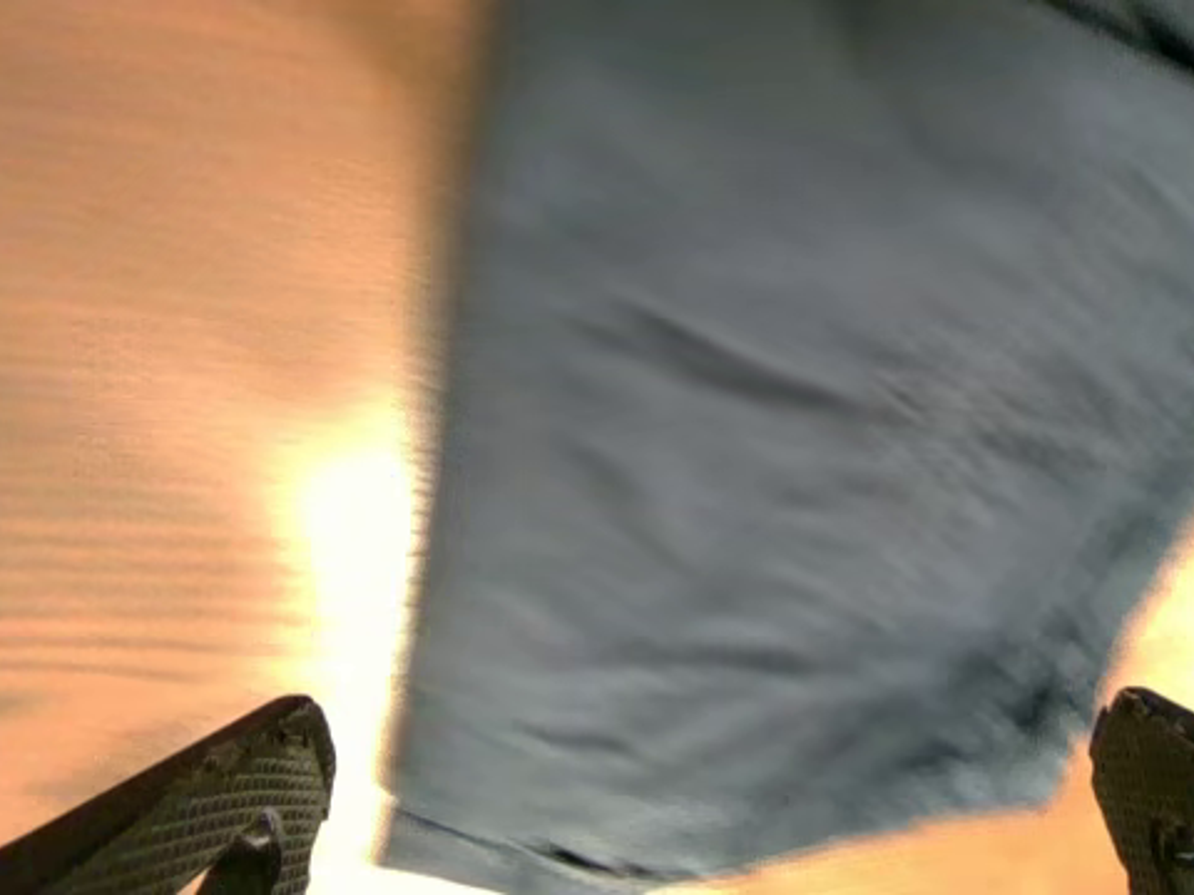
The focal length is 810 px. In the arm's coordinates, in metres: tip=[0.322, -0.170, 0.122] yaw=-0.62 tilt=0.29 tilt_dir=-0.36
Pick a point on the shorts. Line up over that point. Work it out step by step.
Shorts: at (859, 426)
Spot straight below the gripper: (569, 393)
Gap right in the image ≈ 0.085 m
Gap up in the image ≈ -0.017 m
Image right, in the arm's axes = (cos(yaw), sin(yaw)) = (cos(-0.62), sin(-0.62)) = (0.814, -0.581)
Image up, in the arm's axes = (-sin(yaw), cos(yaw)) = (0.581, 0.814)
Move = gap right * image right + gap up * image up = 0.085 * (0.814, -0.581) + (-0.017) * (0.581, 0.814) = (0.059, -0.063) m
Target = tip + move = (0.322, -0.170) + (0.059, -0.063) = (0.381, -0.233) m
Distance to move = sqrt(0.059^2 + (-0.063)^2) = 0.086 m
Lined up to begin with (within 0.02 m)? 0.086 >= 0.02, so no
